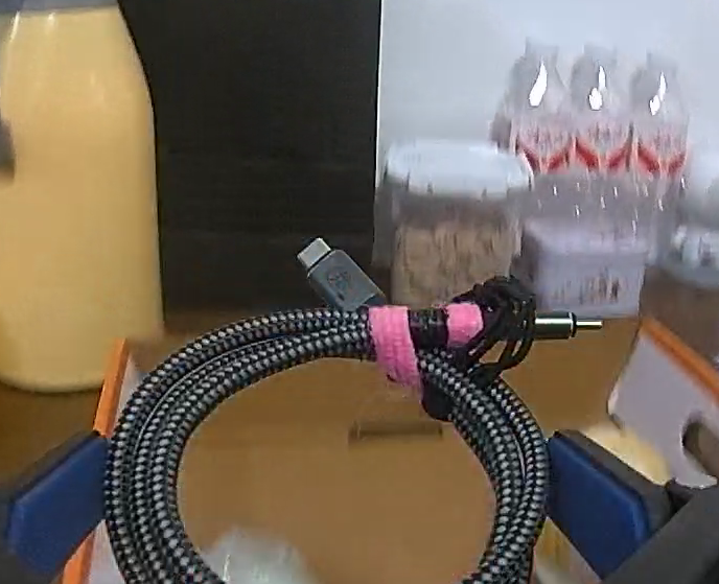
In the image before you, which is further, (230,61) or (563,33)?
(563,33)

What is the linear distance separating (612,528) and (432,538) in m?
0.286

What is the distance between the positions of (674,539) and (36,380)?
19.07 inches

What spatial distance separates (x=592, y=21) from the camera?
69.8 cm

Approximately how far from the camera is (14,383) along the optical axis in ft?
1.636

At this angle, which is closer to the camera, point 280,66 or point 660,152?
point 280,66

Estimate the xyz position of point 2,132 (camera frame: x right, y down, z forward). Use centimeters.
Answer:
(-20.8, -9.2, 41.5)

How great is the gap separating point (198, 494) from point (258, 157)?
0.961 ft

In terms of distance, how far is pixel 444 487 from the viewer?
43.1 centimetres

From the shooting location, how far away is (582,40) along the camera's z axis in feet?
2.313

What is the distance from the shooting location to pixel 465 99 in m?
0.718

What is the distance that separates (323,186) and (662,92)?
0.354m

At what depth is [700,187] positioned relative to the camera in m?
0.720

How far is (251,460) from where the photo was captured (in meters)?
0.445

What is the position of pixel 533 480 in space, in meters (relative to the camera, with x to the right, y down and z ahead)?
(0.032, 0.035, 0.139)

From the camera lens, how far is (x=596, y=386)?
493 millimetres

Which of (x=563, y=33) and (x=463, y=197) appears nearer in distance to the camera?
(x=463, y=197)

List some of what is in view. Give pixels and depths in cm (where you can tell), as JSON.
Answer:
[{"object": "clear lidded container", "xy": [451, 222]}, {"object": "coiled braided cable", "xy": [326, 472]}, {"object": "black paper bag", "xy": [263, 96], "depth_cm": 59.0}, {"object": "yellow jug", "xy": [65, 180], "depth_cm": 45.6}, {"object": "pink strap", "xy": [399, 347], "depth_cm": 15.9}]
